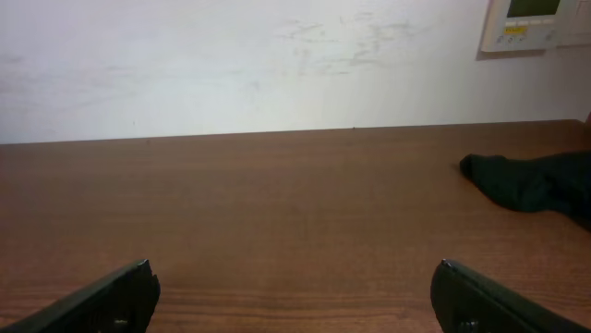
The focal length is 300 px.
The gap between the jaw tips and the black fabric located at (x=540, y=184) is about 0.427 m.
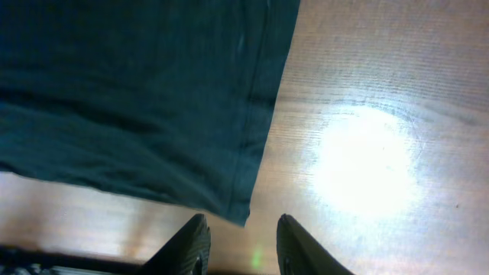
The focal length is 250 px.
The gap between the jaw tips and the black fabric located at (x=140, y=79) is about 0.184 m.
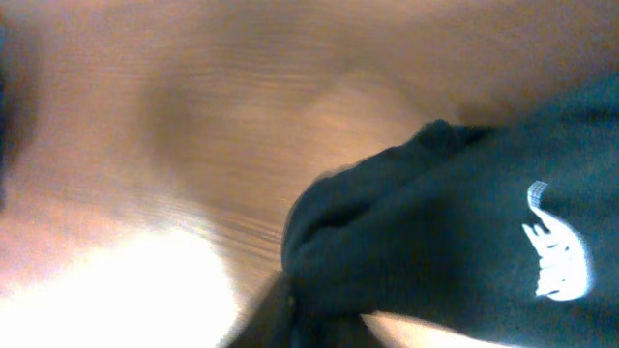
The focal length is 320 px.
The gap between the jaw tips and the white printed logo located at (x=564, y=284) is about 0.215 m.
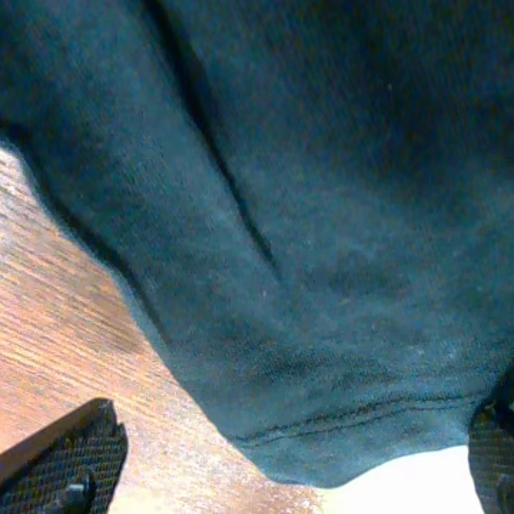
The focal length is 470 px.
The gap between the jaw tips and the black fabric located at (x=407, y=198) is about 0.055 m.
